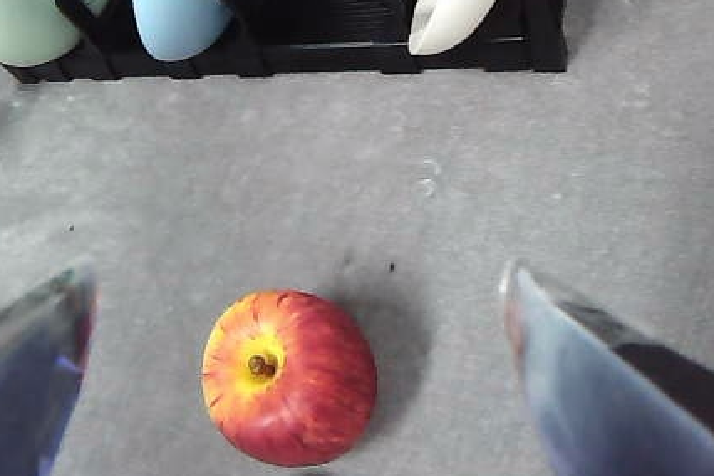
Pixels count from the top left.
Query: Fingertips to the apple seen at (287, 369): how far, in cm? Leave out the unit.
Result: 17.5
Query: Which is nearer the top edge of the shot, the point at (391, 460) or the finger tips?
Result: the finger tips
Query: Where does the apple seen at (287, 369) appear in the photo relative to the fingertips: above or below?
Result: below
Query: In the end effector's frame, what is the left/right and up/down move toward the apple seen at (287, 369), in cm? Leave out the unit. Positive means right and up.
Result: (-0.6, -12.0)
